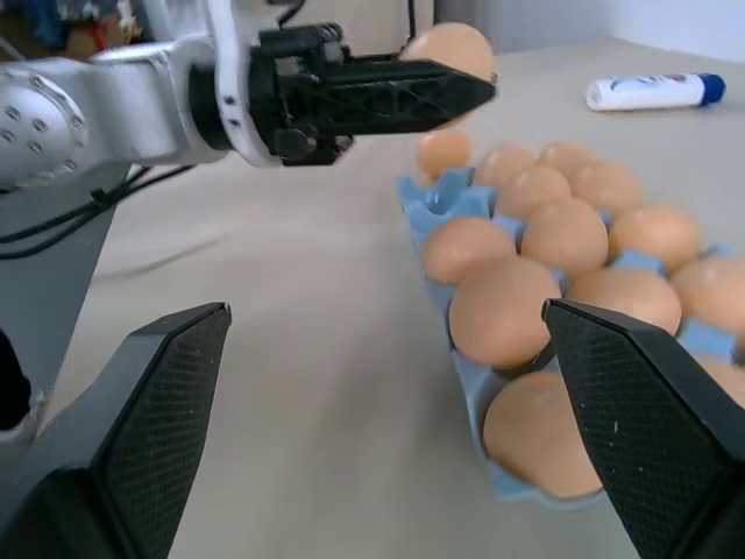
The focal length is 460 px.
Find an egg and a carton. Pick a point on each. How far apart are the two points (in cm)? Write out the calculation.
Egg: pixel (448, 48), depth ≈ 21.5 cm
Carton: pixel (465, 379), depth ≈ 17.3 cm
Offset across the image ≈ 14.6 cm
Depth offset = 21.5 - 17.3 = 4.2 cm
Total distance = √(offset across the image² + depth offset²) = √(14.6² + 4.2²) = 15.2 cm
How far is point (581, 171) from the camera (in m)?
0.274
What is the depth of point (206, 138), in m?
0.234
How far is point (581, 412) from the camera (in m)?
0.088
